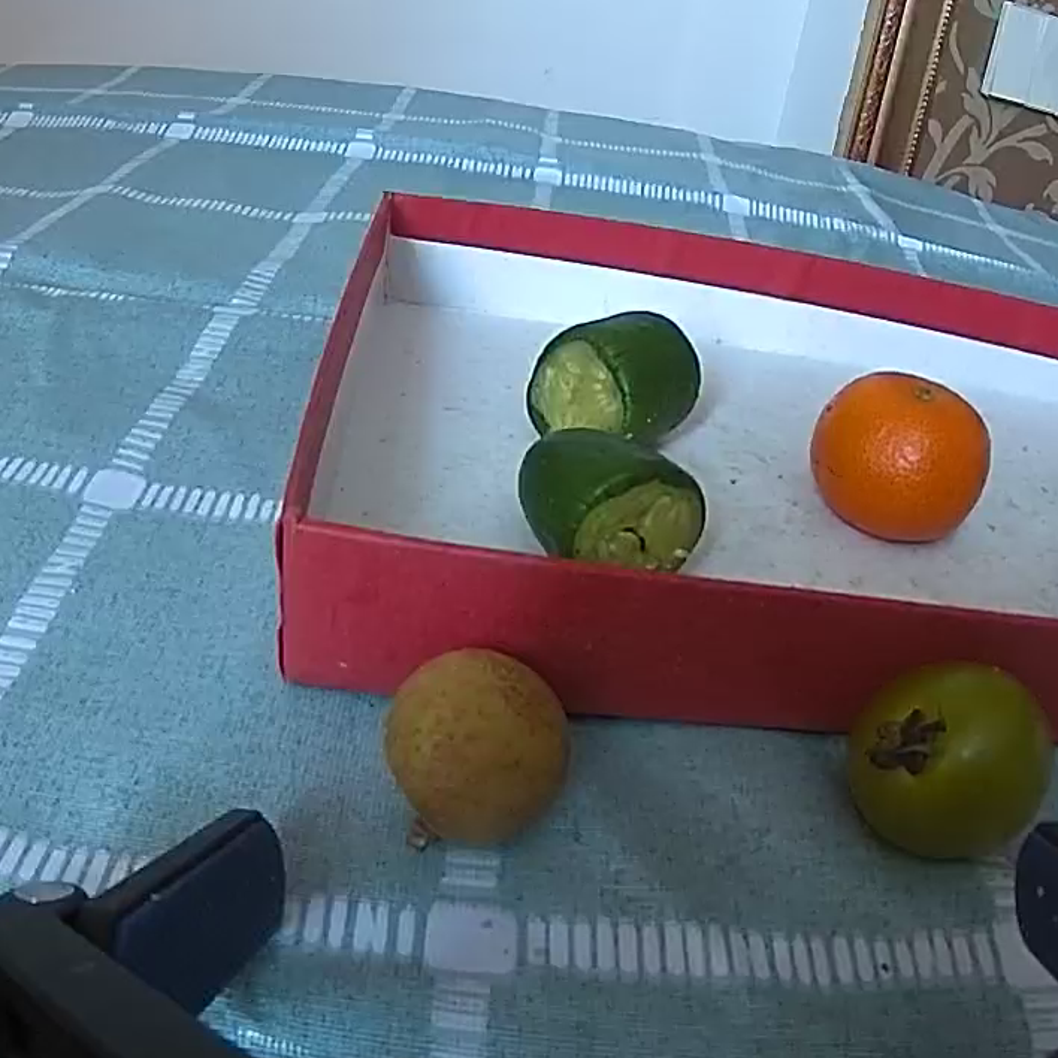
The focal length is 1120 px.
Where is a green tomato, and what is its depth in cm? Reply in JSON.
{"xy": [951, 756], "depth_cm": 16.6}
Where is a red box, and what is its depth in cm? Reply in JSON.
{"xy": [402, 553], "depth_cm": 16.6}
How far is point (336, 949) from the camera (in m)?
0.142
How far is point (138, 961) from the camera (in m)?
0.098
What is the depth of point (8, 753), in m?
0.155
